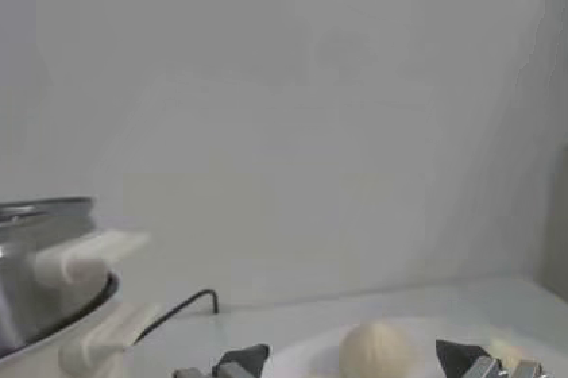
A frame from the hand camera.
- How far does the handle at 112,336 lie from the point of view of this shot?
- 29.8 cm
- Next: overall length of the handle at 112,336.
- 7.9 cm
